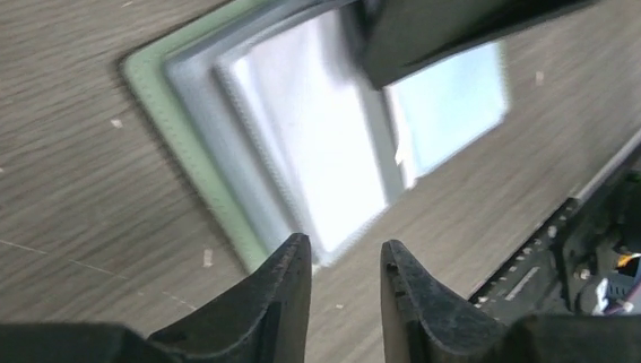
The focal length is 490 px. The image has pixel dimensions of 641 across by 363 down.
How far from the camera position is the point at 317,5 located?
179mm

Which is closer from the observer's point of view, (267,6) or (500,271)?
(267,6)

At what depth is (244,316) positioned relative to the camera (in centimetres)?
8.5

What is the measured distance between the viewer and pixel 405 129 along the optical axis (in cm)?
20.6

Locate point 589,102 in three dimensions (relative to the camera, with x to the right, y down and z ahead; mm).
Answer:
(196, -58, 344)

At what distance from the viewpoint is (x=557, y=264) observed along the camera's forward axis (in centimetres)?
34.1

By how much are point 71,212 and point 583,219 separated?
32.8cm

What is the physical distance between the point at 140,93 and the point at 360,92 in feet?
0.258

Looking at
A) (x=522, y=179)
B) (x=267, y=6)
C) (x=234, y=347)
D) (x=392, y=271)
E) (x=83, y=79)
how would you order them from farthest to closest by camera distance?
(x=522, y=179), (x=267, y=6), (x=83, y=79), (x=392, y=271), (x=234, y=347)

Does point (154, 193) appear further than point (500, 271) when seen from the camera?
No

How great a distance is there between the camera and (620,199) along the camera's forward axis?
36.4 centimetres

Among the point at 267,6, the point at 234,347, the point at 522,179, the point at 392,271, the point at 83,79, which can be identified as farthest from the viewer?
the point at 522,179

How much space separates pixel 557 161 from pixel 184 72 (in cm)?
26.8

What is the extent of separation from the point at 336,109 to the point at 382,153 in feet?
0.099

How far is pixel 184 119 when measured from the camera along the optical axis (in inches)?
6.54

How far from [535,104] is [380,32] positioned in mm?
187

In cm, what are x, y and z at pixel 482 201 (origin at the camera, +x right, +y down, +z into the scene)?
(9.5, 1.2, 28.0)

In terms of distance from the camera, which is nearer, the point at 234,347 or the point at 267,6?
the point at 234,347

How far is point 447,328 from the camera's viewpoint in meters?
0.075

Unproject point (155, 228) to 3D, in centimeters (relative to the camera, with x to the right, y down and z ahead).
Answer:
(-5.6, 1.6, 17.0)

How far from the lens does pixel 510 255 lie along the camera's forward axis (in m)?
0.310

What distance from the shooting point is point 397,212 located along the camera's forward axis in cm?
23.9
